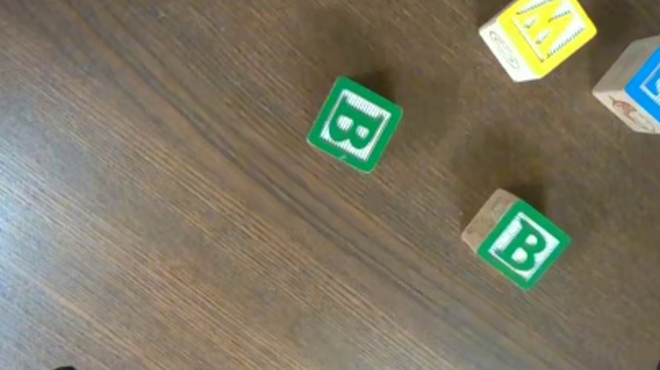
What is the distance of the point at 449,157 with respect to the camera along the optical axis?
0.806 ft

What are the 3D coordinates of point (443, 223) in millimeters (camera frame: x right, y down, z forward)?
(54, 18, 250)

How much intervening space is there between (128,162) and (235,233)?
5.9 cm

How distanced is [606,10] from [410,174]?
114mm

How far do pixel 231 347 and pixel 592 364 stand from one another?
7.14 inches

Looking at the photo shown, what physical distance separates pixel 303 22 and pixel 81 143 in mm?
117

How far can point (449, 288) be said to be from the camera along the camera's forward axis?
0.836 ft

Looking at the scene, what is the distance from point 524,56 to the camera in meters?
0.209

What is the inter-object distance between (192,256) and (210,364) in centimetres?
5.7

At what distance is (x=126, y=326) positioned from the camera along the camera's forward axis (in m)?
0.265

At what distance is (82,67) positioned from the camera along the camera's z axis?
9.72 inches

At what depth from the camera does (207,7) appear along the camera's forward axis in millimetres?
241

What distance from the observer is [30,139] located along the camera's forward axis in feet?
0.829

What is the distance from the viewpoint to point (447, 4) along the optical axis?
0.236 metres

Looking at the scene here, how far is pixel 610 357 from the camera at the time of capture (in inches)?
10.08

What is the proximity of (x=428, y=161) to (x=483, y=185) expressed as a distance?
2.9cm

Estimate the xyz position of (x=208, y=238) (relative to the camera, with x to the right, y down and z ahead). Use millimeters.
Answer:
(-57, 26, 257)

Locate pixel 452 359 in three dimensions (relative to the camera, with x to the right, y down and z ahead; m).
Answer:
(0.062, 0.087, 0.260)
